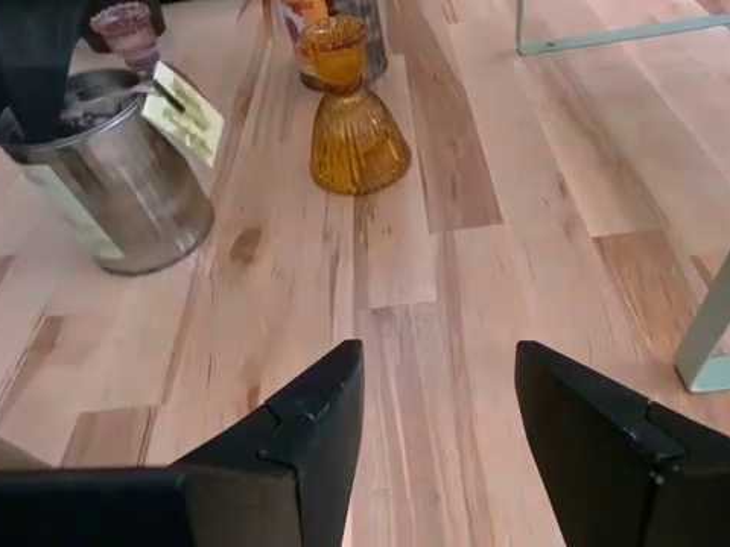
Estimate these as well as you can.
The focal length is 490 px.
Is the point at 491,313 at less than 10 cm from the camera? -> nope
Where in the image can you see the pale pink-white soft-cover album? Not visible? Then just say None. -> None
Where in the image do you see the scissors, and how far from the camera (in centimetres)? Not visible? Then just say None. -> None
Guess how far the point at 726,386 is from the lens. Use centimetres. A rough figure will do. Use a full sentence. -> The point at 726,386 sits 20 cm from the camera.
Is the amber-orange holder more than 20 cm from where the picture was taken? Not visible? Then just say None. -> yep
